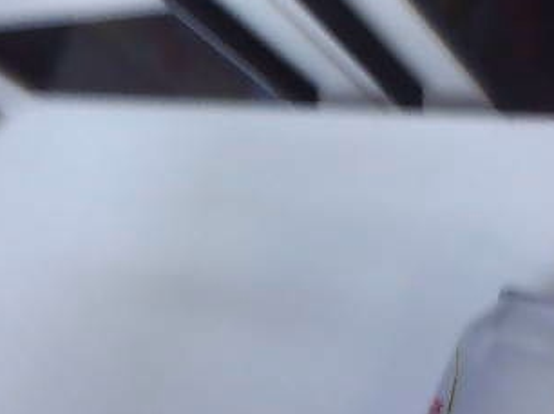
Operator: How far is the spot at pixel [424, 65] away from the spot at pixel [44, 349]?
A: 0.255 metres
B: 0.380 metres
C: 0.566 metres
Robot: A
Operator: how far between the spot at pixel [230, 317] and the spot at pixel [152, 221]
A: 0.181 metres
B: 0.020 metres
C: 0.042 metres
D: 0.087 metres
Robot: D
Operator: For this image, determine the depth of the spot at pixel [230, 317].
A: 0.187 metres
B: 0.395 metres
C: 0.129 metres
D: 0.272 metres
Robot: B
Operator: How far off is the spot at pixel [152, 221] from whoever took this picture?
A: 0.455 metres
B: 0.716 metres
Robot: A
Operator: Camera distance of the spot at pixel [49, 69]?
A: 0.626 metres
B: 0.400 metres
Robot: A
